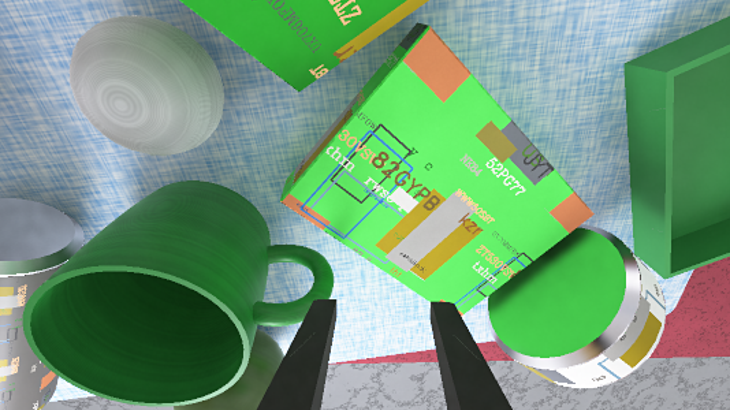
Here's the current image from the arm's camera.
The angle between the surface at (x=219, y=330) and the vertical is 2 deg.
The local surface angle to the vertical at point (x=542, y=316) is 0 deg.
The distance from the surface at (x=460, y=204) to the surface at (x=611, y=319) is 8.4 cm.
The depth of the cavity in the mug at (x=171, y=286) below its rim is 7.2 cm.
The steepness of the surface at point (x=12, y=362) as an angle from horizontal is 40 deg.
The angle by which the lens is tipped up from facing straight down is 28 deg.
